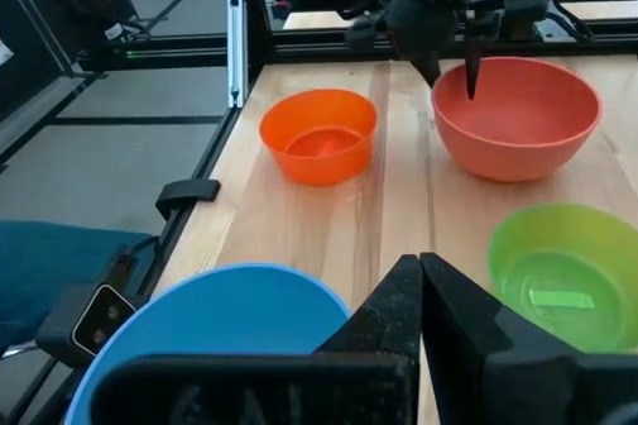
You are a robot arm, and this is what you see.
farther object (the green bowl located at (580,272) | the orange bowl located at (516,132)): The orange bowl.
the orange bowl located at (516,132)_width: 14 cm.
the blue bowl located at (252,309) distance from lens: 26 cm.
